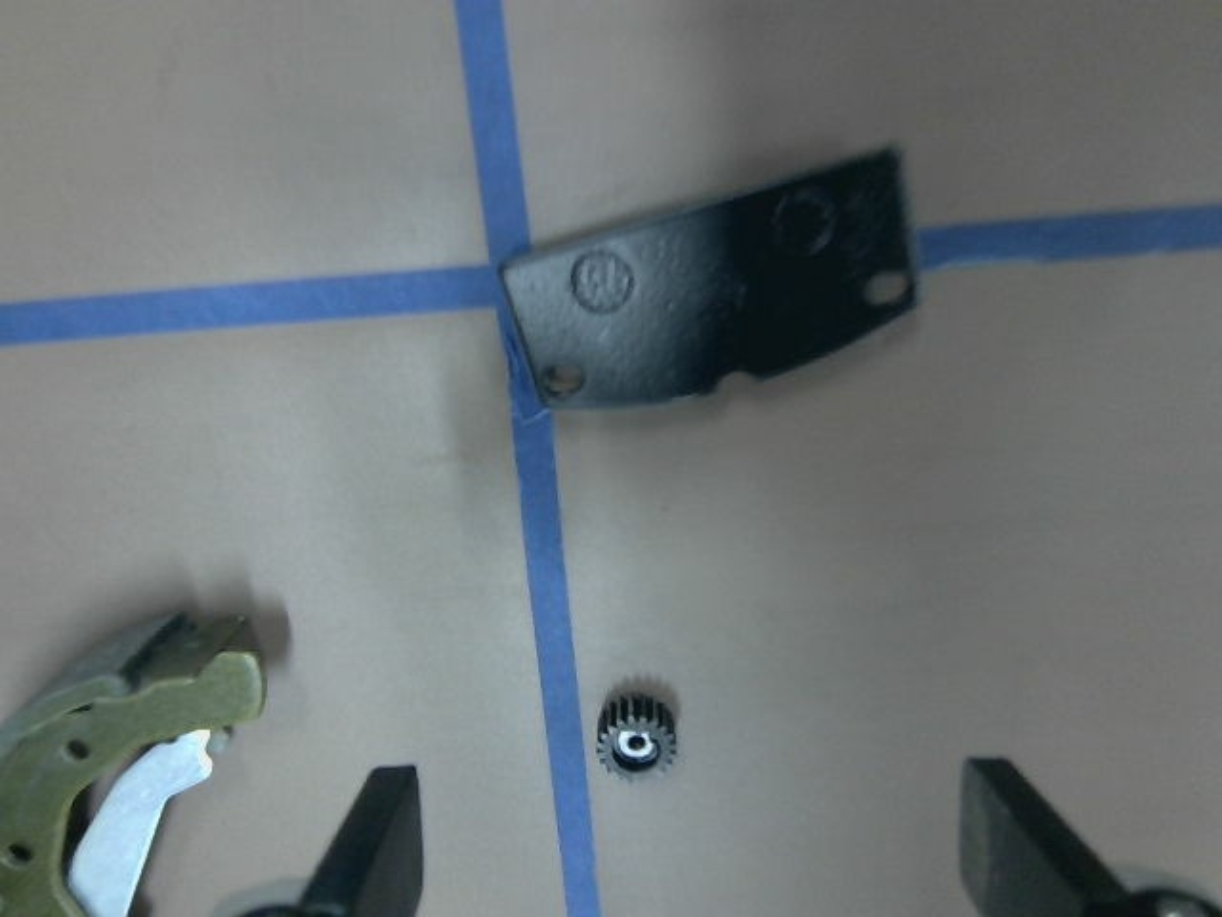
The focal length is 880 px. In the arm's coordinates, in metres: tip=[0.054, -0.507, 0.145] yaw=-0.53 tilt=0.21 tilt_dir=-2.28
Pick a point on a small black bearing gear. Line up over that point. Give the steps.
Small black bearing gear: at (638, 744)
Where the gripper would land: (672, 574)
Offset right in the image ≈ -0.009 m
Offset up in the image ≈ -0.053 m
Image right, in the arm's axes = (cos(yaw), sin(yaw)) = (cos(-0.53), sin(-0.53)) = (0.863, -0.506)
Image up, in the arm's axes = (-sin(yaw), cos(yaw)) = (0.506, 0.863)
Move = offset right × image right + offset up × image up = -0.009 × (0.863, -0.506) + (-0.053) × (0.506, 0.863) = (-0.035, -0.041) m
New position = tip + move = (0.054, -0.507) + (-0.035, -0.041) = (0.019, -0.548) m
Distance to move = √((-0.035)² + (-0.041)²) = 0.054 m
Lined up before the move (within 0.02 m)? 0.054 ≥ 0.02, so no
